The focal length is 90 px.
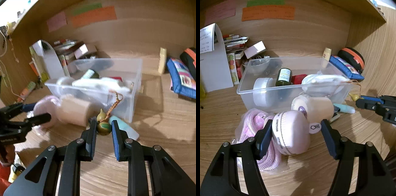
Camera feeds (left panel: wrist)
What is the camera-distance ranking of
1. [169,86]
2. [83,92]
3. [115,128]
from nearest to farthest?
[115,128]
[83,92]
[169,86]

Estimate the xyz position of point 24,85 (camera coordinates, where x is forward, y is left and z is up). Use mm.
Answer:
(397, 411, 72)

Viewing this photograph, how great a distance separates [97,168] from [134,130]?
98 mm

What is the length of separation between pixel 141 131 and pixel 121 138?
0.108 metres

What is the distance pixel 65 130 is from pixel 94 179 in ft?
0.427

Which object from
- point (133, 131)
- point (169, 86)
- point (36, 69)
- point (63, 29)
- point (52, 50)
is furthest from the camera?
point (36, 69)

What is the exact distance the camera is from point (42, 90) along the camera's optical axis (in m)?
0.392

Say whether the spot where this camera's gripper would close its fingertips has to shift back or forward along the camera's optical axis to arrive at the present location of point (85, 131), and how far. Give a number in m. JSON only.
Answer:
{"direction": "back", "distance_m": 0.031}

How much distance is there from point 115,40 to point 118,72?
15.3 cm

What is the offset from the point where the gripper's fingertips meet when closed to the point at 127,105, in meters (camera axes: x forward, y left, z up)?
(0.026, -0.042, 0.027)

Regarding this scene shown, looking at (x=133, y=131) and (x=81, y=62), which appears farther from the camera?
(x=81, y=62)

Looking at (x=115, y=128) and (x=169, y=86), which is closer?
(x=115, y=128)

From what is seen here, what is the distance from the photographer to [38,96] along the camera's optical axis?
13.96 inches

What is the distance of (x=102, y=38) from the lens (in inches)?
13.21

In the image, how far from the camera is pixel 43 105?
0.550ft

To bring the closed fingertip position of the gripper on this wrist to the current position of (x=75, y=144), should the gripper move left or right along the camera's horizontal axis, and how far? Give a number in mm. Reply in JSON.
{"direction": "left", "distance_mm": 29}

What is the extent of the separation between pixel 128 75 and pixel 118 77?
3.5cm

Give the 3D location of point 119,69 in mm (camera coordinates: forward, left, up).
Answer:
(283, -67, 93)

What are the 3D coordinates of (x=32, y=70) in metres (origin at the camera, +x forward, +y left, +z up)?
(0.430, 0.381, 0.161)

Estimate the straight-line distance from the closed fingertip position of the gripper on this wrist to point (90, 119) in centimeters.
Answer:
5.6

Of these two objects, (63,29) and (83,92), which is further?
(63,29)

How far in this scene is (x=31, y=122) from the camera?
12.3 cm

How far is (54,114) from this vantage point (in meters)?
0.180

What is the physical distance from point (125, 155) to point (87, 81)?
14.0cm

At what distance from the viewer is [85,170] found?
12.9 cm

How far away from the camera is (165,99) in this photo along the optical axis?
0.203 metres

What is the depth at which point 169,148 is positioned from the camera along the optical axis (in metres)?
0.117
